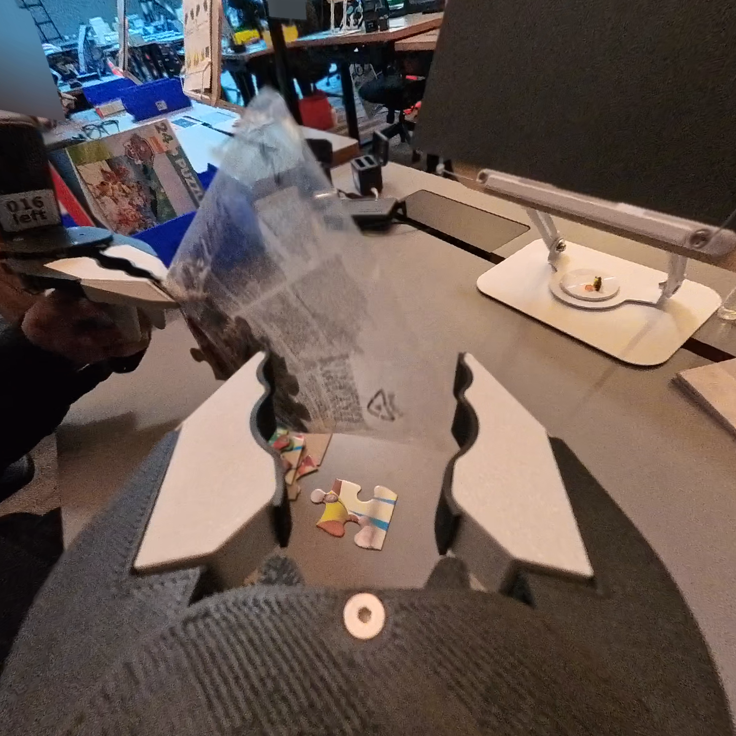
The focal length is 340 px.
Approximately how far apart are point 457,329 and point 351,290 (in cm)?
29.7

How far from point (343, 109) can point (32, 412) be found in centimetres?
496.9

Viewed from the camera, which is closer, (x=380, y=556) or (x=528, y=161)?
(x=380, y=556)

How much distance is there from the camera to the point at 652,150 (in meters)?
0.26

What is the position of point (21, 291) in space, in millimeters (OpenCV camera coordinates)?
(-1544, -332, 1519)

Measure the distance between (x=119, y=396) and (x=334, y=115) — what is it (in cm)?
465.6

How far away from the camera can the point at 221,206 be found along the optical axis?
161 millimetres

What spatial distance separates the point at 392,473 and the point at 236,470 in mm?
238

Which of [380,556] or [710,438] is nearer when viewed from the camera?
[380,556]

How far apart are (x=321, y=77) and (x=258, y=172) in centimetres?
493.6

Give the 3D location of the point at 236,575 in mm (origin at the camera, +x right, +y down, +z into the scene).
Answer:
(-26, 41, 64)

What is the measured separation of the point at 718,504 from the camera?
24.7 cm

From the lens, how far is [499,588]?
64mm

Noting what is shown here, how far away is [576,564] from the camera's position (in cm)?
5.9

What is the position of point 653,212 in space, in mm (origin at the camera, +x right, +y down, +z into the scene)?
(209, -112, 256)

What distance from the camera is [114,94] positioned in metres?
2.18

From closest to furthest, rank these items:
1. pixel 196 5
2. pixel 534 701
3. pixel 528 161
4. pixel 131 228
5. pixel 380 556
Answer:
pixel 534 701 → pixel 380 556 → pixel 528 161 → pixel 131 228 → pixel 196 5

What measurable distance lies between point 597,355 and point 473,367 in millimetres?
313

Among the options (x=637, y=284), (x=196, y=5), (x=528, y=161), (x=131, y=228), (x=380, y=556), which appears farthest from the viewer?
(x=196, y=5)

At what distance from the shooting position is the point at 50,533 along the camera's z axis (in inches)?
15.04

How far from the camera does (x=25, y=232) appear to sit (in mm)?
278

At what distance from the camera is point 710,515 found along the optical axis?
0.24m
